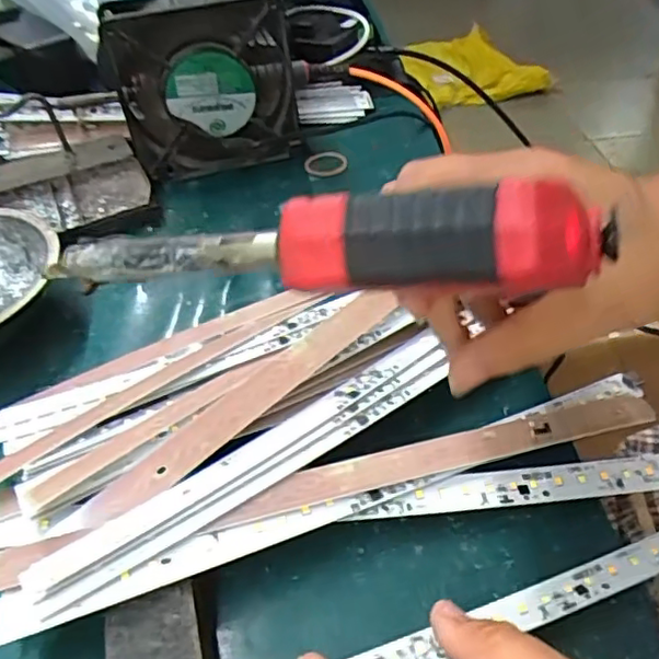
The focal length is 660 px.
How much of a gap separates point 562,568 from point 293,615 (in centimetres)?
10.7

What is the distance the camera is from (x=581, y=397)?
0.31 metres

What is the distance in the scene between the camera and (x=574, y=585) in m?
0.24

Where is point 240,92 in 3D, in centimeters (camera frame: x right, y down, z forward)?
(-6.3, -16.9, 46.7)

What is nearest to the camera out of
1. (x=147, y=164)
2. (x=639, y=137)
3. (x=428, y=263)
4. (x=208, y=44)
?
(x=428, y=263)

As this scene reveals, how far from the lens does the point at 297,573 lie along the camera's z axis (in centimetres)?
26.9

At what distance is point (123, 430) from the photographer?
0.975 ft

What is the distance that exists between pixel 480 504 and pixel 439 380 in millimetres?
62

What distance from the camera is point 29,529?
268mm

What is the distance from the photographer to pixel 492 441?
287 millimetres

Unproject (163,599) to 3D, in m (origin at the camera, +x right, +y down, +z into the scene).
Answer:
(-0.060, 0.098, 0.247)

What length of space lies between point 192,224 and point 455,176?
0.930 ft

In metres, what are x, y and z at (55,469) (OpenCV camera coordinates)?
(-0.113, 0.057, 0.281)

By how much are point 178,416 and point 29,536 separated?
7.2 cm

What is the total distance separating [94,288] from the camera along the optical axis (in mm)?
411

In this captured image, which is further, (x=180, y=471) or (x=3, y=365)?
(x=3, y=365)

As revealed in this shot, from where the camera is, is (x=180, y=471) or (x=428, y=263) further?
(x=180, y=471)

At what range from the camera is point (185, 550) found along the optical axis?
0.26 metres

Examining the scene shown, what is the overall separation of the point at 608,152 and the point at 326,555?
6.145 feet

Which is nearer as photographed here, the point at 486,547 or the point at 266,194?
the point at 486,547

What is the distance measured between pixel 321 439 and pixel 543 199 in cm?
15.8

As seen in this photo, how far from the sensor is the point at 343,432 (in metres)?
0.29

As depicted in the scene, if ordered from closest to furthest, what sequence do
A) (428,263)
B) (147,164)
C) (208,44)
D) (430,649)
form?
1. (428,263)
2. (430,649)
3. (208,44)
4. (147,164)
